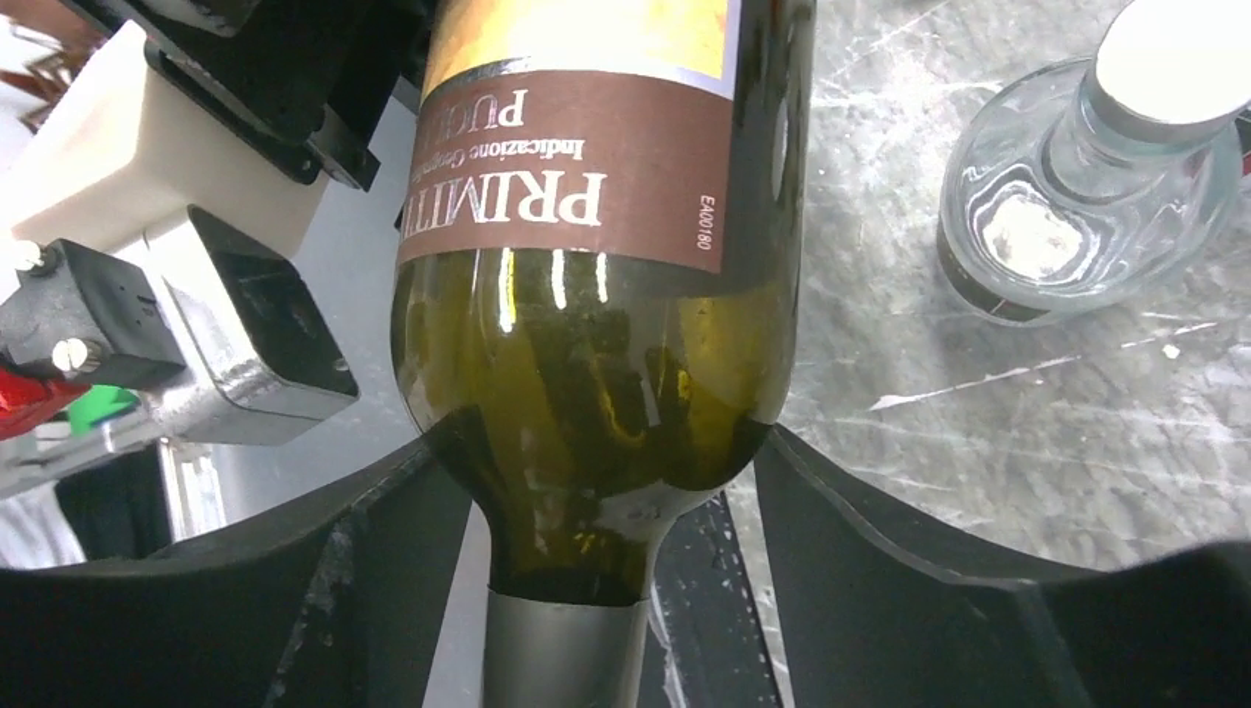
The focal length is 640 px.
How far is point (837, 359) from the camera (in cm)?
39.6
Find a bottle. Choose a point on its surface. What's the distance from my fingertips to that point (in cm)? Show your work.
Where the fingertips would meet: pixel (612, 431), depth ≈ 14.9 cm
Bottle: pixel (596, 283), depth ≈ 9.5 cm
Forward = object depth − fingertip depth = 9.5 − 14.9 = -5.4 cm
Right of the fingertips ≈ 0.0 cm
Down from the fingertips ≈ -2.9 cm
Distance = √(forward² + right² + down²) = √((-5.4)² + 0.0² + (-2.9)²) = 6.1 cm
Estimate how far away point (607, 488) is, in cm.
10.2
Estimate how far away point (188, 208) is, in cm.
11.8
